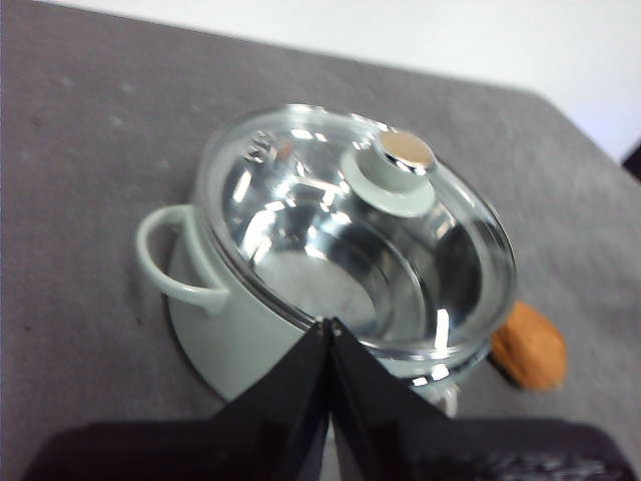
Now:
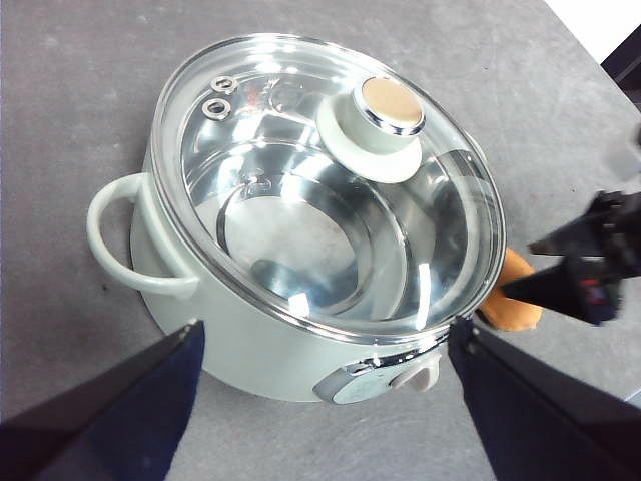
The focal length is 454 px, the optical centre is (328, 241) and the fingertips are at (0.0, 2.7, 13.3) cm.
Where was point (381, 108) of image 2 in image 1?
[398, 152]
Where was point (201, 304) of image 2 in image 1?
[230, 319]
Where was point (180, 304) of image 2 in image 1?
[209, 321]
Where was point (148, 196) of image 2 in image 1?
[191, 224]
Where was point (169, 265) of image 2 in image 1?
[204, 280]
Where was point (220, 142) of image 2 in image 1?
[256, 194]
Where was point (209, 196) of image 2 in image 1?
[243, 242]
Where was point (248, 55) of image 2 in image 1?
[284, 123]
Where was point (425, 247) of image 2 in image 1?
[439, 287]
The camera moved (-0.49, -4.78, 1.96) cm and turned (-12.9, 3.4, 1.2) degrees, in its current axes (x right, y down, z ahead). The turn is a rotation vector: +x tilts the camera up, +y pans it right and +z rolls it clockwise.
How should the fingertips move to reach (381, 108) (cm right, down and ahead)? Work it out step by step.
Same point in image 1: (398, 152)
Lens distortion: small
Corrected for the turn = (398, 152) rotated by (12.9, -3.4, -1.2) degrees = (372, 39)
Disparity in y = 39 - 108 = -69 px
Pixels from centre = 39 - 241 = -202 px
Depth = (focal length * move down - pixels from centre * move ahead) / disparity = (454 * (-4.78) - (-202) * 1.96) / (-69) = (-2170.12 - (-395.92)) / (-69) = -1774.2 / (-69) = 25.7 cm
Right of the camera = (x - centre x) * depth / focal length = (381 - 328) * 25.7 / 454 = 3.0 cm
Down from the camera = (y - centre y) * depth / focal length = (108 - 241) * 25.7 / 454 = -7.5 cm
Offset = (right, down, depth) - fingertips = (3.0, -7.5, 25.7) - (0.0, 2.7, 13.3) = (3.0, -10.2, 12.4) cm
Would the fingertips close on that exact spot? no
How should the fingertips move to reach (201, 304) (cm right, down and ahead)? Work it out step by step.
Same point in image 1: (230, 319)
Lens distortion: small
Corrected for the turn = (230, 319) rotated by (12.9, -3.4, -1.2) degrees = (203, 219)
Disparity in y = 219 - 304 = -85 px
Pixels from centre = 219 - 241 = -22 px
Depth = (focal length * move down - pixels from centre * move ahead) / disparity = (454 * (-4.78) - (-22) * 1.96) / (-85) = (-2170.12 - (-43.12)) / (-85) = -2127 / (-85) = 25.0 cm
Right of the camera = (x - centre x) * depth / focal length = (201 - 328) * 25.0 / 454 = -7.0 cm
Down from the camera = (y - centre y) * depth / focal length = (304 - 241) * 25.0 / 454 = 3.5 cm
Offset = (right, down, depth) - fingertips = (-7.0, 3.5, 25.0) - (0.0, 2.7, 13.3) = (-7.0, 0.8, 11.7) cm
Would the fingertips close on that exact spot? no
